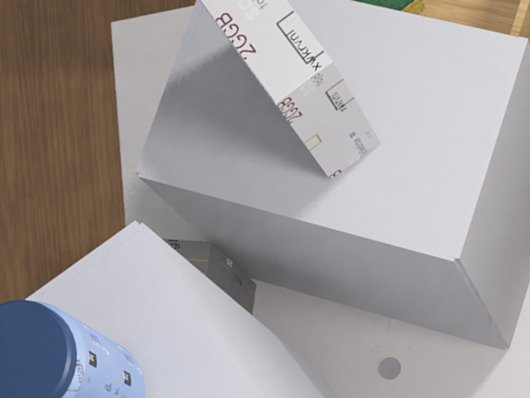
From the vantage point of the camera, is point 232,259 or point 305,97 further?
point 232,259

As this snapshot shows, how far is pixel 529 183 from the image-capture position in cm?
164.6

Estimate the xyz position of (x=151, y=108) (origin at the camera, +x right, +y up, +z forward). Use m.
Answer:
(-0.137, 0.110, 1.975)

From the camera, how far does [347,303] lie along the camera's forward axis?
182.9 centimetres

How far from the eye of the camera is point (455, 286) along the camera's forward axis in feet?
4.999

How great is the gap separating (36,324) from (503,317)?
29.27 inches

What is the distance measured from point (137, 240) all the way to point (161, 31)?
80.5cm

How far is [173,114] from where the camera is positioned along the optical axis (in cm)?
152.6

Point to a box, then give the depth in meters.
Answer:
[297, 79], 1.279 meters

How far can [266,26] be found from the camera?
129.9 centimetres

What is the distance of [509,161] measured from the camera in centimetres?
152.0

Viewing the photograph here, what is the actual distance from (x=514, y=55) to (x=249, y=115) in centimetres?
24.7

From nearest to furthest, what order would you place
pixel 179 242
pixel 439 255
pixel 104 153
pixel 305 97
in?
pixel 305 97 → pixel 439 255 → pixel 179 242 → pixel 104 153

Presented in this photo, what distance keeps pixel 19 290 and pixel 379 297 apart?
51.19 inches

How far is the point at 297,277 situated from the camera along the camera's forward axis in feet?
5.795

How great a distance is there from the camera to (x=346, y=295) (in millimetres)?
1776

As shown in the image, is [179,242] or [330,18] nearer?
[330,18]

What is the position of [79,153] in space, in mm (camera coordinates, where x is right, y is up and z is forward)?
(-333, 81, 2938)
